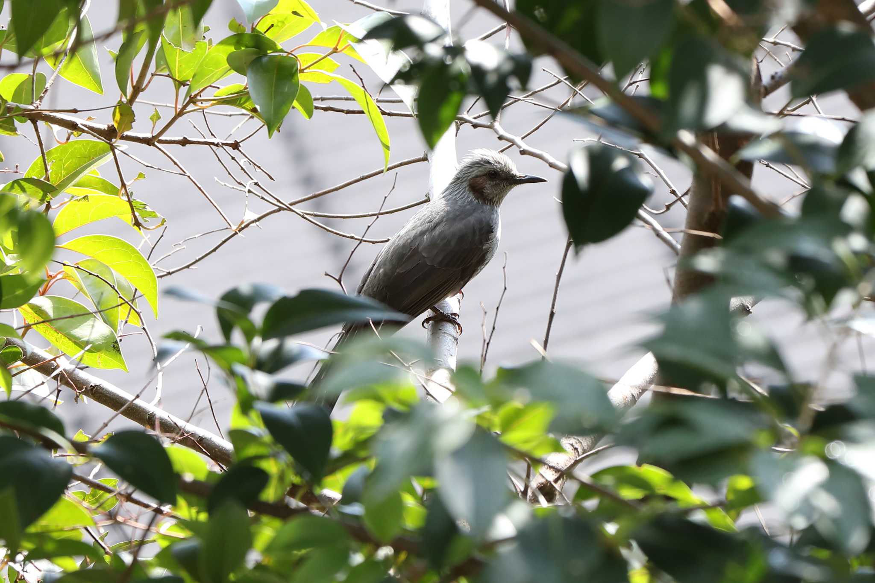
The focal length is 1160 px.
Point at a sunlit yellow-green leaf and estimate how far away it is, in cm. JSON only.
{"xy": [74, 330], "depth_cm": 105.8}
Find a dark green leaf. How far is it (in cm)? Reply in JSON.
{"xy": [697, 436], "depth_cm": 54.3}
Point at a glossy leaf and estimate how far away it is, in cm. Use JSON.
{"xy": [323, 312], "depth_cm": 61.8}
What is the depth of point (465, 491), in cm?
53.2
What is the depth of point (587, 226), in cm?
64.3
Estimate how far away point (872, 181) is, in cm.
60.9
